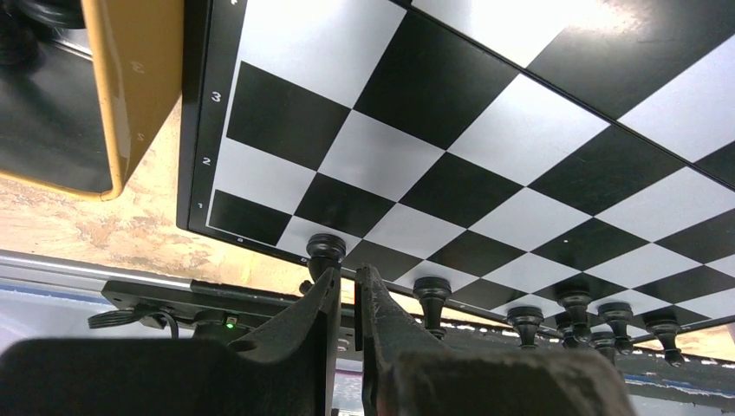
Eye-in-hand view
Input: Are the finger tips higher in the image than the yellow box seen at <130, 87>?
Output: No.
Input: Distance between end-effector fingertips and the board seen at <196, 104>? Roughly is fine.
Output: 8 centimetres from the fingertips.
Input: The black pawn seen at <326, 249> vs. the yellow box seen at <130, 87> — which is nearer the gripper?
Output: It's the black pawn.
